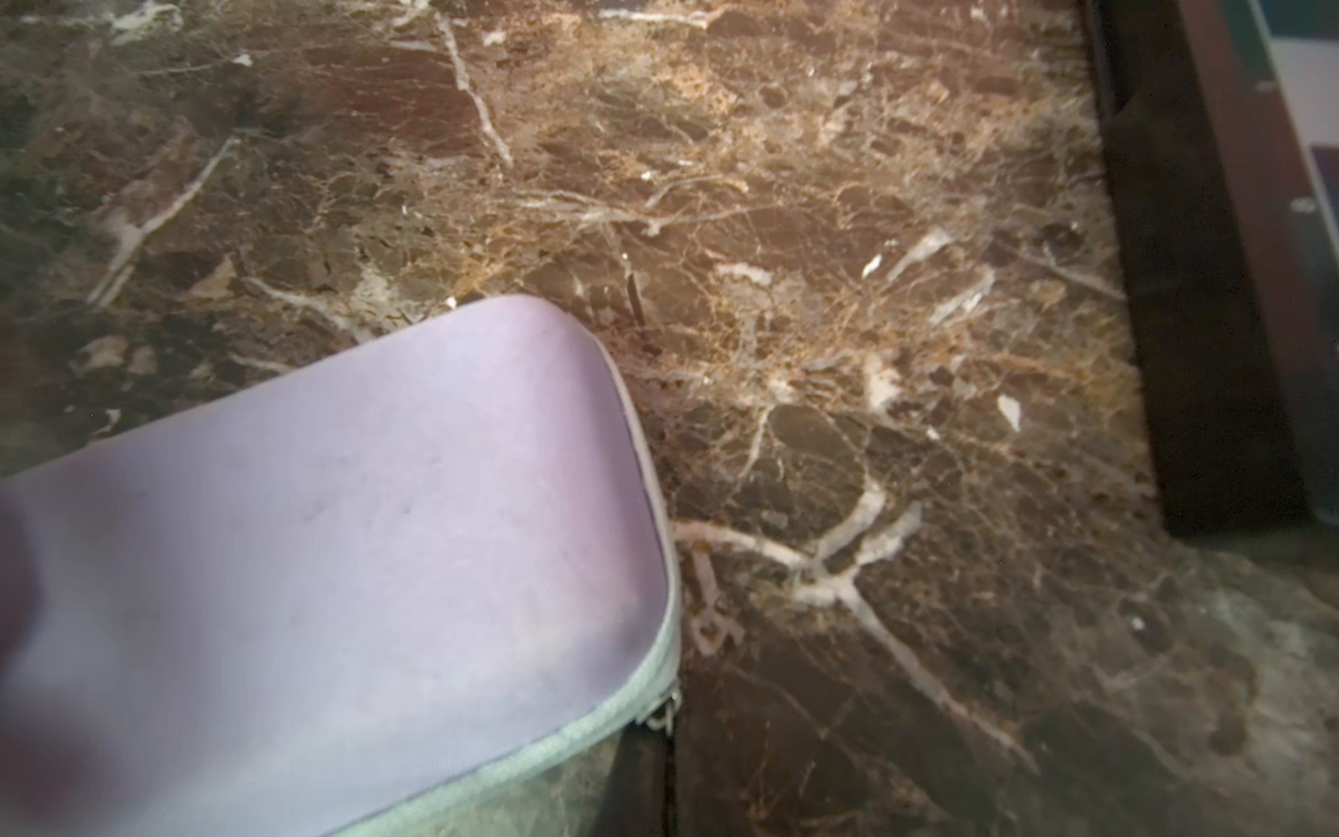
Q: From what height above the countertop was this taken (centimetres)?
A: It's 11.3 cm up.
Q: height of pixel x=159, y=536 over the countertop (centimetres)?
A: It's 2.9 cm up.
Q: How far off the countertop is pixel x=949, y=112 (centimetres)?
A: Its height is 0.0 cm.
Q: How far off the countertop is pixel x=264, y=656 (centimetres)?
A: It's 3.1 cm up.
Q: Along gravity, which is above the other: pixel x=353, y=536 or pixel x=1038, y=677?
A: Pixel x=353, y=536 is higher.
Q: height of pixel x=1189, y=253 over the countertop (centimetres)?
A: It's 1.6 cm up.
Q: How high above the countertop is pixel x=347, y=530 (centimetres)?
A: It's 3.0 cm up.
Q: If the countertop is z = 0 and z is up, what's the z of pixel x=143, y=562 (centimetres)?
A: Its height is 2.9 cm.
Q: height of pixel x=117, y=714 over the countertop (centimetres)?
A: It's 3.1 cm up.
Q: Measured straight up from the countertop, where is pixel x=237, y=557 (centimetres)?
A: Its height is 2.9 cm.
